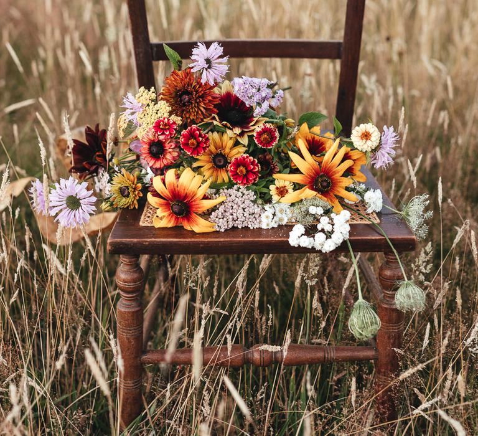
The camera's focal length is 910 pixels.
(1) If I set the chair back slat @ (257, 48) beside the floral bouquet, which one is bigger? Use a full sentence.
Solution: If the chair back slat @ (257, 48) and the floral bouquet were placed side by side, the bigger would be the floral bouquet.
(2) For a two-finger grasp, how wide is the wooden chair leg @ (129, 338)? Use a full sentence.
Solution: The wooden chair leg @ (129, 338) is roughly 0.1 ft across.
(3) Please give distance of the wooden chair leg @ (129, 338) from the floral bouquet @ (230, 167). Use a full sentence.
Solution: In the real scene, the wooden chair leg @ (129, 338) and the floral bouquet @ (230, 167) are separated by 0.9 ft, point to point.
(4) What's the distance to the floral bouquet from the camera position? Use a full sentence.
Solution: The floral bouquet lies at roughly 3.9 ft from the camera.
